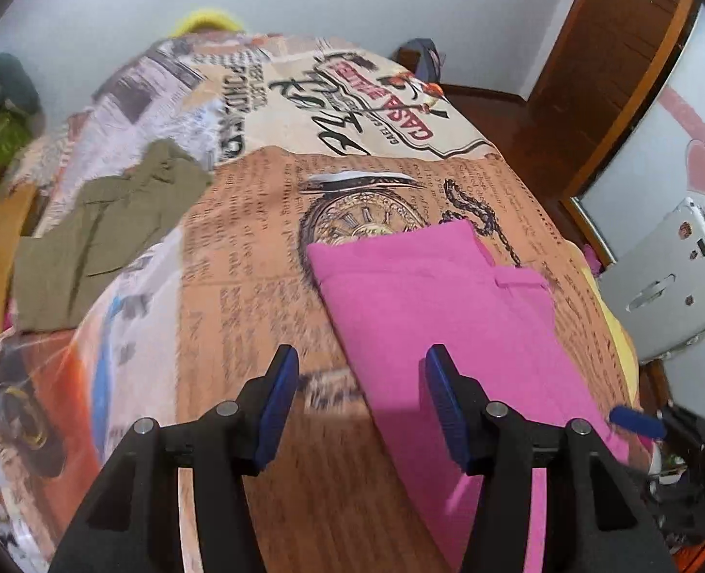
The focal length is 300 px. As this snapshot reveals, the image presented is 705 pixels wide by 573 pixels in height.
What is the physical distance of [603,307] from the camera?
0.904 ft

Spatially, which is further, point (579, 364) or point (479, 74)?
point (479, 74)

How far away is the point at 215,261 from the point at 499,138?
1.740m

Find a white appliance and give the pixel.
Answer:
[681, 275]

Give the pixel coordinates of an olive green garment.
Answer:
[104,236]

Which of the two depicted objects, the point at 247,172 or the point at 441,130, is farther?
the point at 441,130

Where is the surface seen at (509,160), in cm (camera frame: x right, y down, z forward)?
(82.9, -66.6, 131.9)

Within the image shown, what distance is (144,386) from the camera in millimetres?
145

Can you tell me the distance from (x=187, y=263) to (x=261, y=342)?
0.084 metres

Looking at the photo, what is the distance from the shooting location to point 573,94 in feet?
4.097

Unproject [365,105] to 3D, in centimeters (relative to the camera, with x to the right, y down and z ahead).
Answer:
(1.7, -26.6, 38.3)

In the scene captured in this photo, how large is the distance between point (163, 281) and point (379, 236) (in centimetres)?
17.0

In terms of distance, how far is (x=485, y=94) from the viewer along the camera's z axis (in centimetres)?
163.3

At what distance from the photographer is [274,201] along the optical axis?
233 mm

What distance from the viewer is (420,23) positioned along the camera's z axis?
1072 millimetres

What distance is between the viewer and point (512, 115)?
1621mm

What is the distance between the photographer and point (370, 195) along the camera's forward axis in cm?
26.3

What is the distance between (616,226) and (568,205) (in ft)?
0.901

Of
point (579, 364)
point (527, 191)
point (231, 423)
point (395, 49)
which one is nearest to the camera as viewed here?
point (231, 423)
